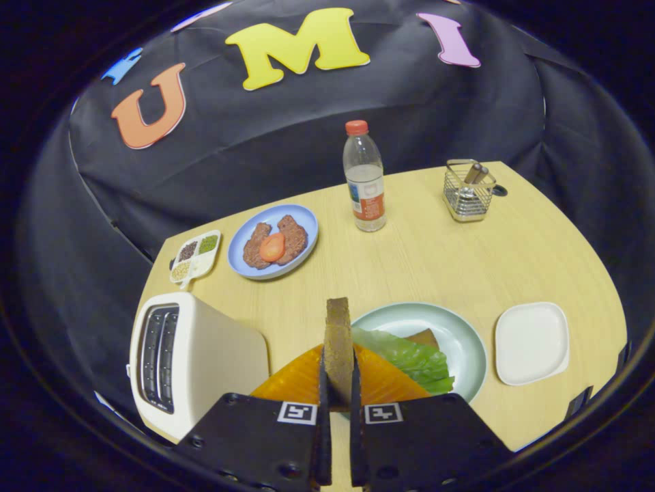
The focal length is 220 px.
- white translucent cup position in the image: Can't see any white translucent cup.
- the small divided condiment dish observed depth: 46.1 centimeters.
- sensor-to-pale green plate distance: 22.8 centimeters.
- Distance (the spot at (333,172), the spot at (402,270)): 45.9 centimeters.
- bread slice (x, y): (425,336)
